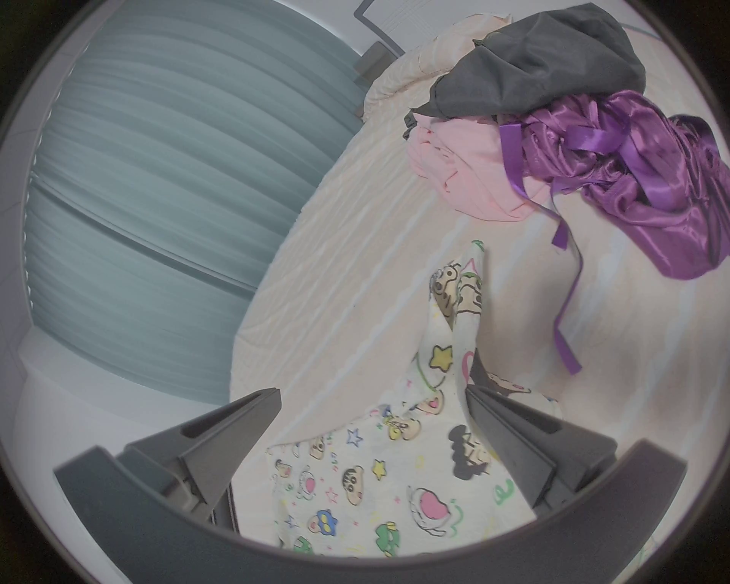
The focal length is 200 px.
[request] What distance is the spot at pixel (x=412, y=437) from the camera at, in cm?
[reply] 15.8
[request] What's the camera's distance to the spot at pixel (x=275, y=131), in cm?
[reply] 85.9
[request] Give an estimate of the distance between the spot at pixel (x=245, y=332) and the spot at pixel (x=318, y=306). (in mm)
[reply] 755
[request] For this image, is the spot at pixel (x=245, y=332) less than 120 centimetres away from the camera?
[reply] Yes
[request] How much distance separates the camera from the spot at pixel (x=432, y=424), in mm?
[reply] 151
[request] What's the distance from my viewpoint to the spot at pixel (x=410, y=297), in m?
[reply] 0.228
